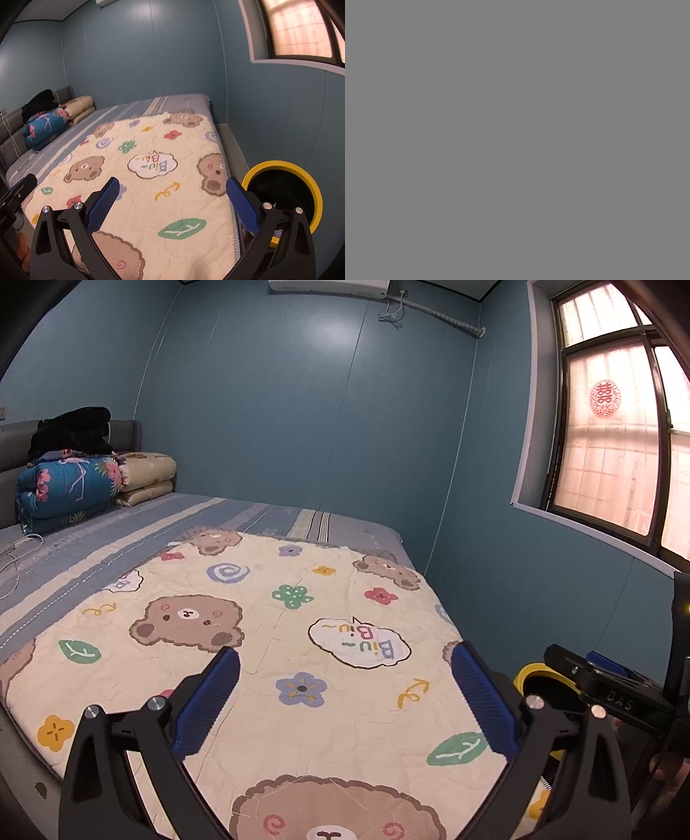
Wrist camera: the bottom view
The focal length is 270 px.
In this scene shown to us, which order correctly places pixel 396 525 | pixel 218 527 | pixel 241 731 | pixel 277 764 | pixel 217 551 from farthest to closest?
1. pixel 396 525
2. pixel 218 527
3. pixel 217 551
4. pixel 241 731
5. pixel 277 764

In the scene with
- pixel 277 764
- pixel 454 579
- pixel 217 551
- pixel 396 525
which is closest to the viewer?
pixel 277 764

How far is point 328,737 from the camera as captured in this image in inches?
11.54

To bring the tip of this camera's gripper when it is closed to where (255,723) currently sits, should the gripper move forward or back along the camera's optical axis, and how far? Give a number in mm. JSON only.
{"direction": "forward", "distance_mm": 158}

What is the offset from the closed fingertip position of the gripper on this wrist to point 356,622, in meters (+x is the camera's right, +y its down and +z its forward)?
(0.025, 0.072, 0.425)

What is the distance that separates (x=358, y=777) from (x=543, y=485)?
4.263 ft

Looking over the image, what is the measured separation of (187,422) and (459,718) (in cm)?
233.3

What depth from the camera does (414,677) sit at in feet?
1.400

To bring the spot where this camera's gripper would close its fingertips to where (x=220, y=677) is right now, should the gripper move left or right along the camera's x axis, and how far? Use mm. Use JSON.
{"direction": "left", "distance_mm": 51}

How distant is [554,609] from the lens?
63.9 cm

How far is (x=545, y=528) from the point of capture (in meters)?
0.740

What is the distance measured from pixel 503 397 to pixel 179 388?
91.00 inches

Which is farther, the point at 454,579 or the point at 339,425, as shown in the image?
the point at 339,425

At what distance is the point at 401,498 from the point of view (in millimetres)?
1770

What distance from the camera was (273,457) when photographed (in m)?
1.687

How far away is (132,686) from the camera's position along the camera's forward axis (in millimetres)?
261

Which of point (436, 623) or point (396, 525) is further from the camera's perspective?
point (396, 525)

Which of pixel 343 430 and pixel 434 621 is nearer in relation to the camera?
pixel 434 621

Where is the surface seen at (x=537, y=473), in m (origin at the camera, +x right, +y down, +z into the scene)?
(0.874, -0.452, 0.903)

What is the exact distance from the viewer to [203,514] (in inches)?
50.06

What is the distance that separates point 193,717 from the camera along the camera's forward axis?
0.226 ft

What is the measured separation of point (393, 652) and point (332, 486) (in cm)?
149.0

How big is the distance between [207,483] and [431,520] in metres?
1.714

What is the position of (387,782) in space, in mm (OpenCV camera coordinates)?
(50, 243, 234)

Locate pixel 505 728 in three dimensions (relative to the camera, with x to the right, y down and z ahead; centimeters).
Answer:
(5.4, 5.2, 6.6)

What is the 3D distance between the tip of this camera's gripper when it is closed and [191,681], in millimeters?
76

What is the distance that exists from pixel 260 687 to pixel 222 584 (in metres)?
0.322
